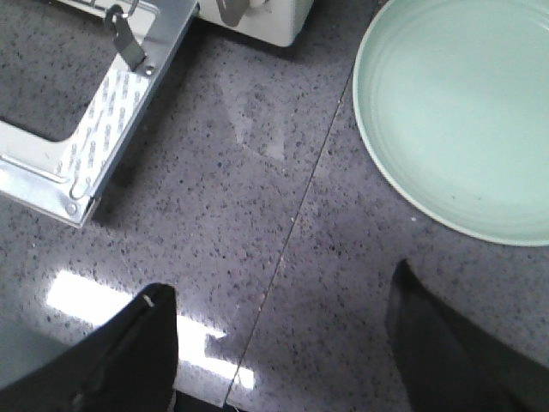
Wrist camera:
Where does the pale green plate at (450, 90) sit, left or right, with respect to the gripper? right
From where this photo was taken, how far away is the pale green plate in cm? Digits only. 29.5
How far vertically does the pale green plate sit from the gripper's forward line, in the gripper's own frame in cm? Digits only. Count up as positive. +3.6
